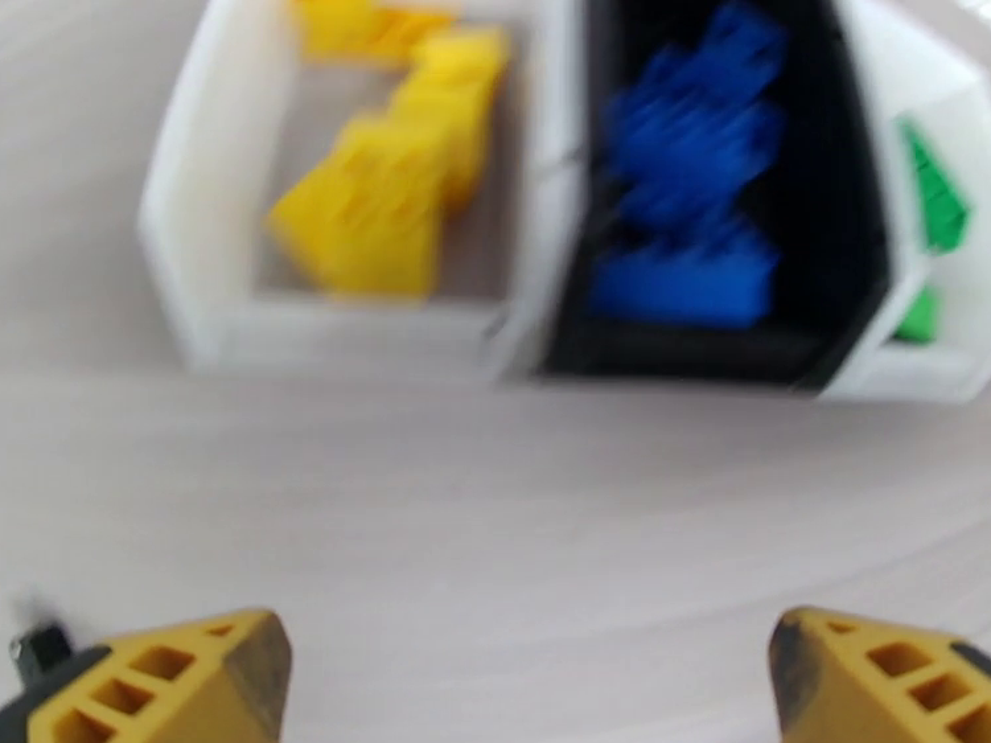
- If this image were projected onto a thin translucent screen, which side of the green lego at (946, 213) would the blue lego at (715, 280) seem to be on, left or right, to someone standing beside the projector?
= left
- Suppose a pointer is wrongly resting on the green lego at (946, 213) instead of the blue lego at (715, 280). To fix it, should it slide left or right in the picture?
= left
